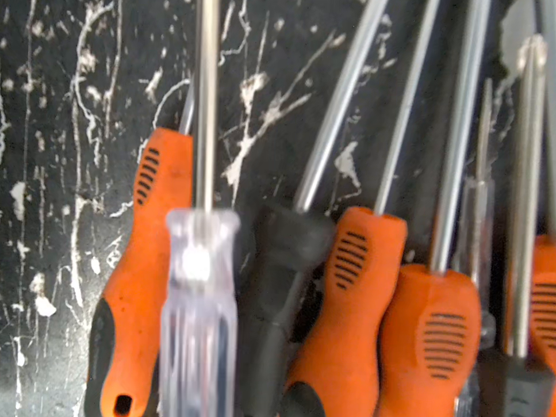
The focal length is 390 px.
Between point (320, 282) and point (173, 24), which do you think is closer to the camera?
point (173, 24)

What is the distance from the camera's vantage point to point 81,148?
10.4 centimetres

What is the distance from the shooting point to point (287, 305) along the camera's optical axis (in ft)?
0.333

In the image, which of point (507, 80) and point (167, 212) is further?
point (507, 80)

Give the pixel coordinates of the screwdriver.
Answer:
(199,313)

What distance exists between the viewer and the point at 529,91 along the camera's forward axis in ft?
0.345

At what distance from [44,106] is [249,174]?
0.061 metres

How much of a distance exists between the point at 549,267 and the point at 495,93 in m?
0.042

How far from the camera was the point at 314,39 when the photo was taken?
0.105 meters

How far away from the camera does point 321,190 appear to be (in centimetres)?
11.5

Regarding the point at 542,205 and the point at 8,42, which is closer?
the point at 8,42

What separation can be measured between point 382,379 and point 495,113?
7.2 centimetres

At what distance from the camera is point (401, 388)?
0.108 metres

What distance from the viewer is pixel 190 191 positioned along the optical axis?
94mm

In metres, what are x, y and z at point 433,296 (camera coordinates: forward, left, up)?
(0.105, -0.037, -0.020)

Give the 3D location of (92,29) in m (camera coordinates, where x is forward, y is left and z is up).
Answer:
(0.097, 0.050, 0.045)

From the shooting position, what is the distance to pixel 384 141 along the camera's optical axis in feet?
0.372

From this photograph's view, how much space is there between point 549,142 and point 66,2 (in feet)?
0.411
